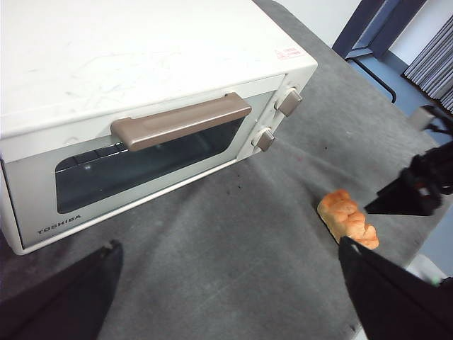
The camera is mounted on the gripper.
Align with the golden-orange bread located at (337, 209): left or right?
Should be right.
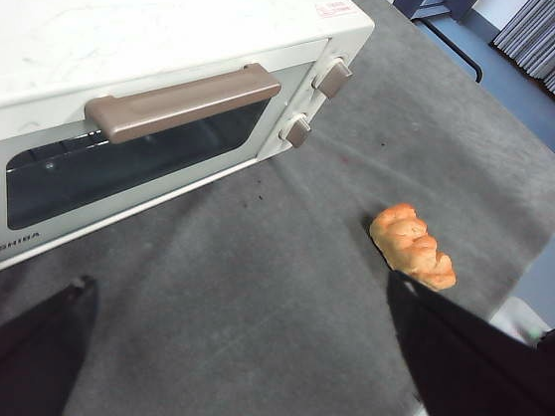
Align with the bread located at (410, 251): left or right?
Should be right.
